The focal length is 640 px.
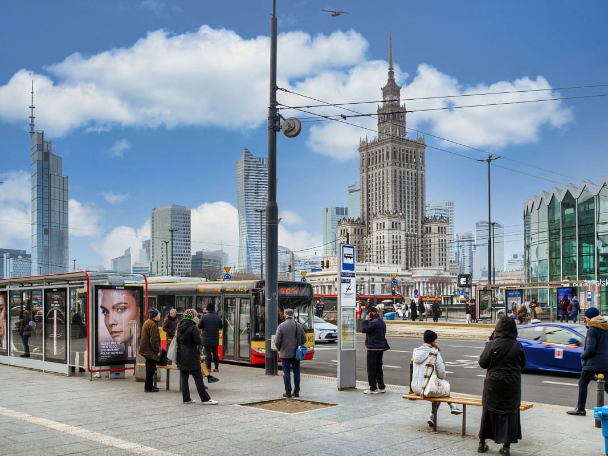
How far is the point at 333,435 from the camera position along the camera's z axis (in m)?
8.88

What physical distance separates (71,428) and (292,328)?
15.3ft

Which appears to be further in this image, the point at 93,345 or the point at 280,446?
the point at 93,345

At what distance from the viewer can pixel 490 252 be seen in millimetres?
44964

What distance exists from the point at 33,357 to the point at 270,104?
9.19 meters

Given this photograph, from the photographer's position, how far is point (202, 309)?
67.5 ft

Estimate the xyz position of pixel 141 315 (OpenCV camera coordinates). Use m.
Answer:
(-3.95, 2.13, 15.59)

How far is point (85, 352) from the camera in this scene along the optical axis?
590 inches

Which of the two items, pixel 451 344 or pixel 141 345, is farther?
pixel 451 344

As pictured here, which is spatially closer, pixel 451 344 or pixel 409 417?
pixel 409 417

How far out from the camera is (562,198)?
5521 cm

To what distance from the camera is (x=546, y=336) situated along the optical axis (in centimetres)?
1675

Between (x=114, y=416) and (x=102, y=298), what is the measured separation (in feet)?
17.3

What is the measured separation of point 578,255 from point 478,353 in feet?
115

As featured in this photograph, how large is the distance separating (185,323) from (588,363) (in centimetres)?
688

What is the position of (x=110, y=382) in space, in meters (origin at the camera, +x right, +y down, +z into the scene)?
(-4.34, 3.46, 14.41)

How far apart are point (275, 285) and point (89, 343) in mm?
4577

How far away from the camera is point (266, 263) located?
54.5 feet

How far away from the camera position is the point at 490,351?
7854 mm

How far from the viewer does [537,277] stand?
59960mm

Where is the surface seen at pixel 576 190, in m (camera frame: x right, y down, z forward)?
(23.07, -3.15, 53.92)

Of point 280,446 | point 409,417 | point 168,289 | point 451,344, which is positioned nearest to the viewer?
point 280,446

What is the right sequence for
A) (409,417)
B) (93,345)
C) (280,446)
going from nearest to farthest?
(280,446) → (409,417) → (93,345)
